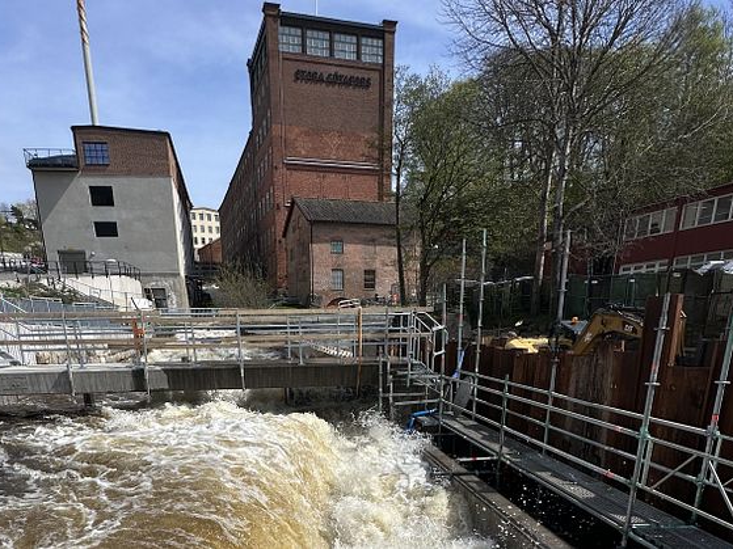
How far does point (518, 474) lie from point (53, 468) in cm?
790

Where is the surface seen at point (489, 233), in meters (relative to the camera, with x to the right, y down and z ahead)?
(7.28, -2.48, 24.41)

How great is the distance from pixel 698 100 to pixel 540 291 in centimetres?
1210

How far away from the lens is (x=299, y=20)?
35901mm

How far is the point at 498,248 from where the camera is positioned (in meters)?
24.2

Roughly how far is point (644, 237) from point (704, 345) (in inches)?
944

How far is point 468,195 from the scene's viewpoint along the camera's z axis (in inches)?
962

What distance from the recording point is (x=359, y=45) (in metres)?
38.4

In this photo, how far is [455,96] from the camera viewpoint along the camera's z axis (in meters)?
22.5

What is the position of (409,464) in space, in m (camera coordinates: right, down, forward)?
(0.74, 3.44, 7.15)

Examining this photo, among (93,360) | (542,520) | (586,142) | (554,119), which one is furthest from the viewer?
(586,142)

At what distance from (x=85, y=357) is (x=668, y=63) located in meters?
24.3

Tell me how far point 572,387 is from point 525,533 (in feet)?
7.74

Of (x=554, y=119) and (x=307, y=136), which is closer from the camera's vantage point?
(x=554, y=119)

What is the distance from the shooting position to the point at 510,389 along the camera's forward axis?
7809 mm

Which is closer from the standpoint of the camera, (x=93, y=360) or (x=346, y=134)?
(x=93, y=360)

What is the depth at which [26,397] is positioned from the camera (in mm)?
10130

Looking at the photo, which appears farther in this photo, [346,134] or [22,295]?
[346,134]

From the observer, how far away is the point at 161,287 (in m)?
33.0

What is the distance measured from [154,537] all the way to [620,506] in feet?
18.5

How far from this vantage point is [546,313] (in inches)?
804

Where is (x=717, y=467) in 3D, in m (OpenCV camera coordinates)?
(4.01, 2.22, 4.94)

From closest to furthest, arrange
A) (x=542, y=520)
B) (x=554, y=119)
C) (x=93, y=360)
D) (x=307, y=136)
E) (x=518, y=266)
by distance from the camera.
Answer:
(x=542, y=520) → (x=93, y=360) → (x=554, y=119) → (x=518, y=266) → (x=307, y=136)
